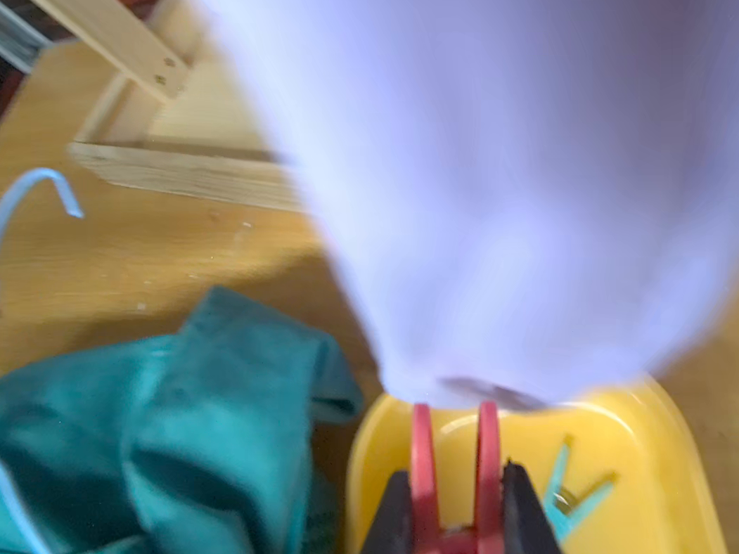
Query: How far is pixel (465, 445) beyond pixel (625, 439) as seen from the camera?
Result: 4 centimeters
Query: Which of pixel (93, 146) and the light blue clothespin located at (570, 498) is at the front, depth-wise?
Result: the light blue clothespin located at (570, 498)
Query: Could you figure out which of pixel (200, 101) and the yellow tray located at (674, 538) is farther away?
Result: pixel (200, 101)
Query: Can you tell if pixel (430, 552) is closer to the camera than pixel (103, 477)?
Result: yes
